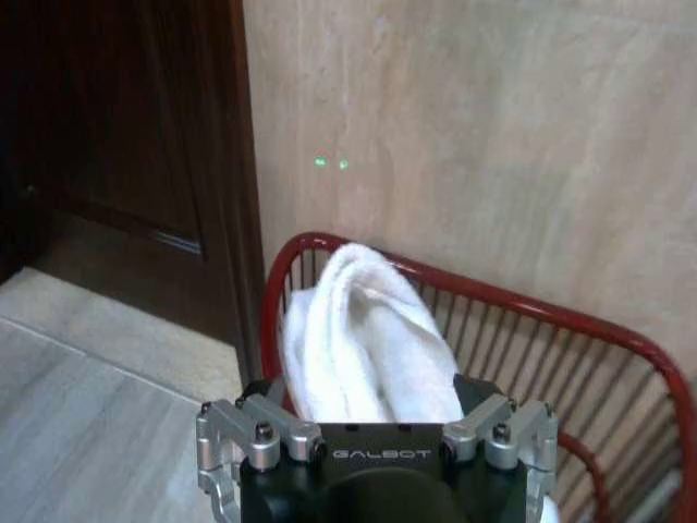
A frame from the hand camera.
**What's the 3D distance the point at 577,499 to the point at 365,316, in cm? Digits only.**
33.8

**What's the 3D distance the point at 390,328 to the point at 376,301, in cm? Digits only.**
2.2

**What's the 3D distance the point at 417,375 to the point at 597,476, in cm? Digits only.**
27.2

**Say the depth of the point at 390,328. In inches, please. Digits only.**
11.9

